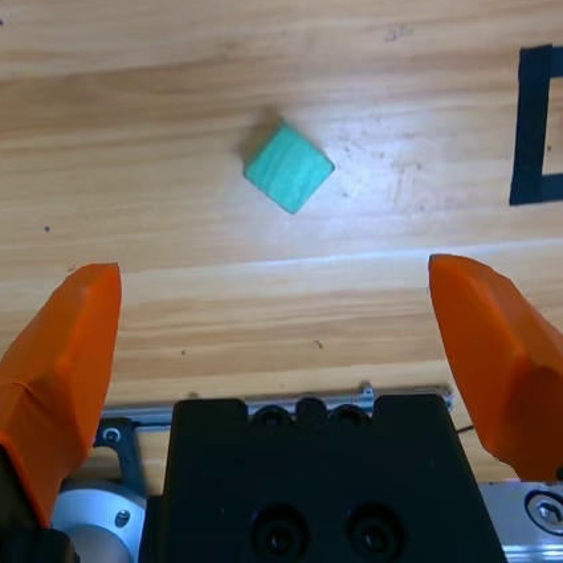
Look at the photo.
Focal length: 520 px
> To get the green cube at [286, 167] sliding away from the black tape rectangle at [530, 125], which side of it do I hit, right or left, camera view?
right
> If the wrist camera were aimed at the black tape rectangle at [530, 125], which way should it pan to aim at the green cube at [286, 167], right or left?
left
